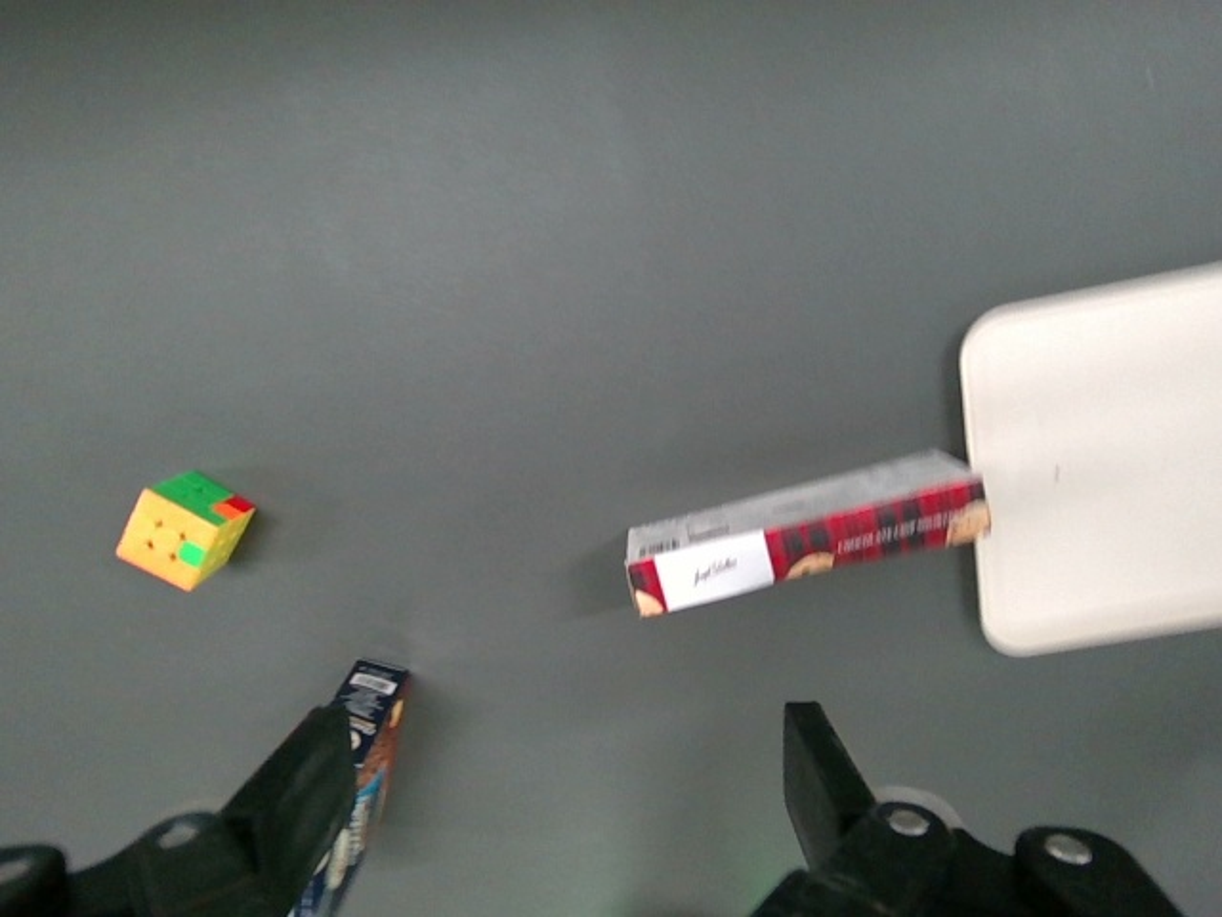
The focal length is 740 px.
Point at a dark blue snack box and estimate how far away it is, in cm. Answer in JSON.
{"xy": [367, 734], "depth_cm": 51.9}
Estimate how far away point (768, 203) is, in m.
0.510
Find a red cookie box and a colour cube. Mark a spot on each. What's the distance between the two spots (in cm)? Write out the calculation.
Red cookie box: at (812, 545), depth ~ 47.3 cm
Colour cube: at (184, 530), depth ~ 52.1 cm
Offset across the image ~ 43.1 cm
Depth offset = 52.1 - 47.3 = 4.8 cm
Distance = sqrt(offset across the image**2 + depth offset**2) = sqrt(43.1**2 + 4.8**2) = 43.4 cm
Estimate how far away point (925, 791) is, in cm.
61.3
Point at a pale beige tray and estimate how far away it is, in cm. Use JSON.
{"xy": [1108, 461], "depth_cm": 54.3}
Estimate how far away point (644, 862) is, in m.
0.635
